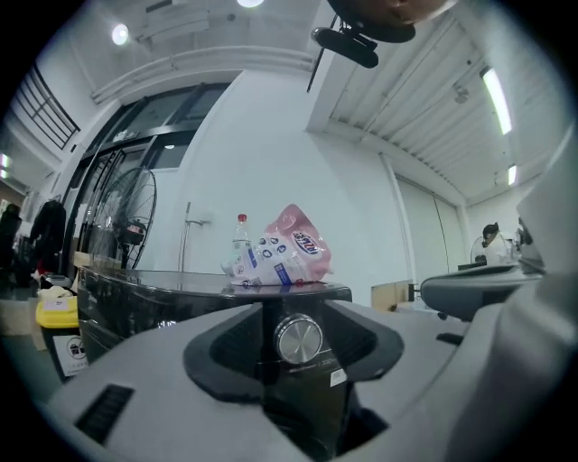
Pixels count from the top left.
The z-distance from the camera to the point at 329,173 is 48.4 in.
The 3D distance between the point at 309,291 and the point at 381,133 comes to 92.3 in.
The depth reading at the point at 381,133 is 57.9 in.
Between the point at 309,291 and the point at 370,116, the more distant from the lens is the point at 370,116.
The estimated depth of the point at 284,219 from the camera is 13.6 in.
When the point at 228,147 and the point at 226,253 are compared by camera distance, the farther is the point at 228,147.
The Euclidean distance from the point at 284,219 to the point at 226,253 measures 27.4 in.
